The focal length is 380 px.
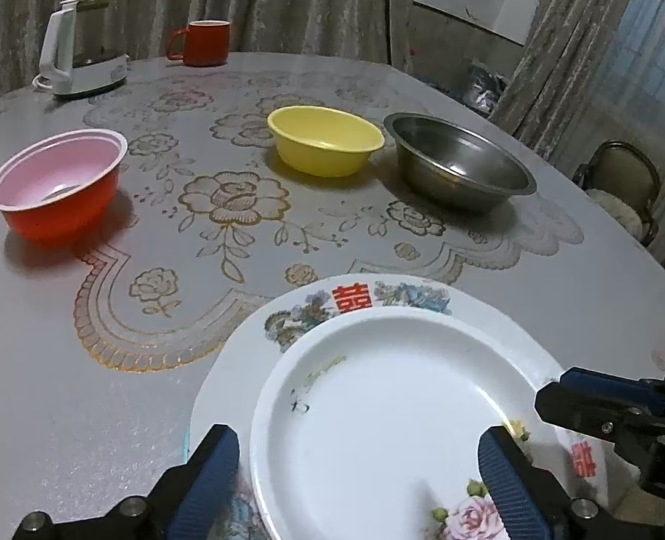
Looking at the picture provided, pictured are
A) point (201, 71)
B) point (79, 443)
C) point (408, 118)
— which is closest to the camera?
point (79, 443)

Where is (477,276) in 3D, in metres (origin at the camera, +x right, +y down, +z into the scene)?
(0.128, 0.003, 0.318)

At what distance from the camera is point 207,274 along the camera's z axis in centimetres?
25.2

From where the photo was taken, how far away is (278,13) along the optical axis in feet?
5.405

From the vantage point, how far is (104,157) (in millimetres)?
264

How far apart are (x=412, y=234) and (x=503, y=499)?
27.8cm

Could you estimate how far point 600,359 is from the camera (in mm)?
279

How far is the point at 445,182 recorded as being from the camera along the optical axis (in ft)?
1.128

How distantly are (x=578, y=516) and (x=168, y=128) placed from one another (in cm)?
49.6

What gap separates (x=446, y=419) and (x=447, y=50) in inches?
115.79

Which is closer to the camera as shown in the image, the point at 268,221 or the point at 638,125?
the point at 268,221

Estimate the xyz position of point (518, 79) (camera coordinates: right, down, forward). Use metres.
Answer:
(1.265, -1.409, 2.213)

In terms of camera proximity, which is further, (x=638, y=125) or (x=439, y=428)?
(x=638, y=125)

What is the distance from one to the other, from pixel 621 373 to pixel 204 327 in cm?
36.1

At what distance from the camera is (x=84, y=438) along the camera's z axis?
0.151 metres

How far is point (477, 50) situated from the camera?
2.494 metres

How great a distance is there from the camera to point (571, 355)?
0.273 metres

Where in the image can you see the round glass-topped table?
(22, 389)
